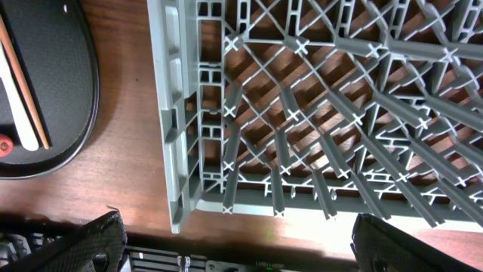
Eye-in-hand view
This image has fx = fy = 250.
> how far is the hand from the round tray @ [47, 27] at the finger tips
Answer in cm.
32.8
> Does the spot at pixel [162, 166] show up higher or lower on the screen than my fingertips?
higher
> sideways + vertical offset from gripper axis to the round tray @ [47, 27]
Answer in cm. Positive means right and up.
-22.2, 6.9
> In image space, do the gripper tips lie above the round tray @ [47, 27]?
no
